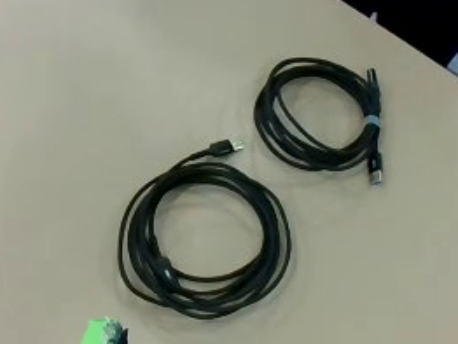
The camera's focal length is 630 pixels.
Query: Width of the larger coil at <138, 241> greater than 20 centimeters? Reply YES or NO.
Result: NO
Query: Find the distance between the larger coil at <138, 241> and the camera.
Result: 54.9 centimeters
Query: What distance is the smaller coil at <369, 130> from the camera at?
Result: 63.4 centimeters
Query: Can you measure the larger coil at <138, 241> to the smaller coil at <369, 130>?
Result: 25.4 centimeters
